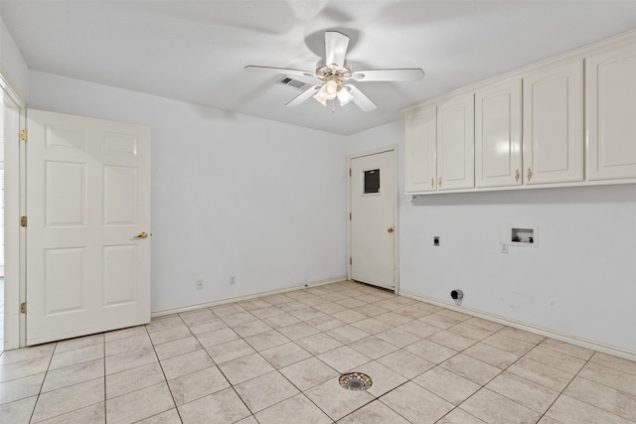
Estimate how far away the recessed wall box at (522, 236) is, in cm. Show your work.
Edge pixels: (510, 237), (537, 237)
Physical size ≈ 27.7 cm
Size in pixels = 537 − 510 = 27 px
Focal length ≈ 300 px
Distance = focal length × physical size / size in pixels = 300 × 27.7 / 27 = 307.8 cm
